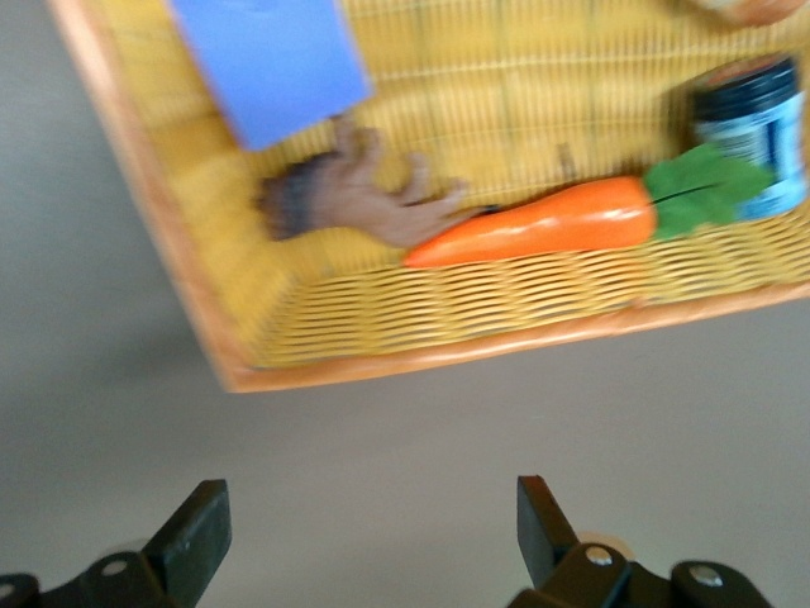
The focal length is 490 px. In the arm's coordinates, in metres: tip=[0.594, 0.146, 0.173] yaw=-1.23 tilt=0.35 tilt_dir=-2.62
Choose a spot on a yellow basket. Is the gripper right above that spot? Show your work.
Yellow basket: pixel (487, 85)
Spot straight below the gripper: (371, 300)
Gap right in the picture ≈ 0.069 m
Gap up in the picture ≈ 0.116 m
Picture right, in the arm's axes = (cos(yaw), sin(yaw)) = (cos(-1.23), sin(-1.23)) = (0.334, -0.942)
Picture up, in the arm's axes = (-sin(yaw), cos(yaw)) = (0.942, 0.334)
Move = gap right * picture right + gap up * picture up = 0.069 * (0.334, -0.942) + 0.116 * (0.942, 0.334) = (0.132, -0.026) m
Target = tip + move = (0.594, 0.146) + (0.132, -0.026) = (0.726, 0.120) m
Length of the move = sqrt(0.132^2 + (-0.026)^2) = 0.135 m
Lined up (within 0.02 m)? 0.135 >= 0.02, so no
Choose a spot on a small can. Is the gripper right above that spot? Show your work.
Small can: pixel (749, 100)
Spot straight below the gripper: (371, 300)
Gap right in the picture ≈ 0.197 m
Gap up in the picture ≈ 0.109 m
Picture right, in the arm's axes = (cos(yaw), sin(yaw)) = (cos(-1.23), sin(-1.23)) = (0.334, -0.942)
Picture up, in the arm's axes = (-sin(yaw), cos(yaw)) = (0.942, 0.334)
Move = gap right * picture right + gap up * picture up = 0.197 * (0.334, -0.942) + 0.109 * (0.942, 0.334) = (0.168, -0.149) m
Target = tip + move = (0.594, 0.146) + (0.168, -0.149) = (0.762, -0.003) m
Length of the move = sqrt(0.168^2 + (-0.149)^2) = 0.225 m
Lined up (within 0.02 m)? 0.225 >= 0.02, so no
